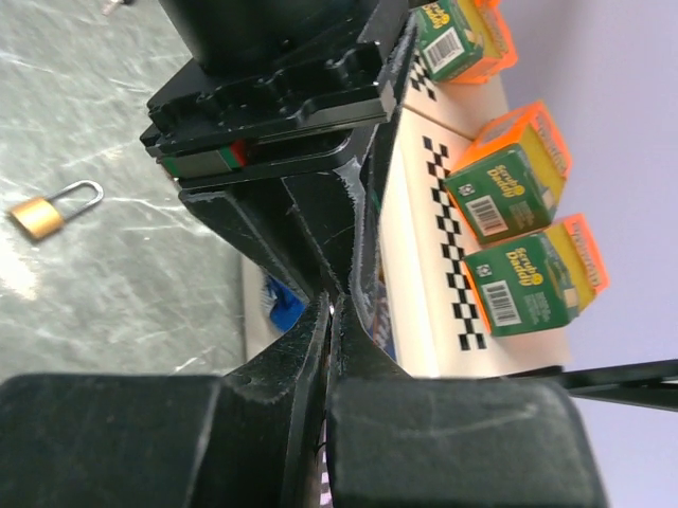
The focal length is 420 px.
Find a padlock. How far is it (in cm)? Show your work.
Location: (36, 214)
Opposite edges: (21, 226), (100, 186)
Size in the image = √((100 - 21)² + (226 - 186)²) = 89 px
Physical size ≈ 7.6 cm
Distance from the camera = focal length × physical size / size in the image = 420 × 7.6 / 89 = 35.9 cm
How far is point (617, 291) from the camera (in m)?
0.636
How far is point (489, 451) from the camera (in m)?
0.030
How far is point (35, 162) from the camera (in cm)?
35.8
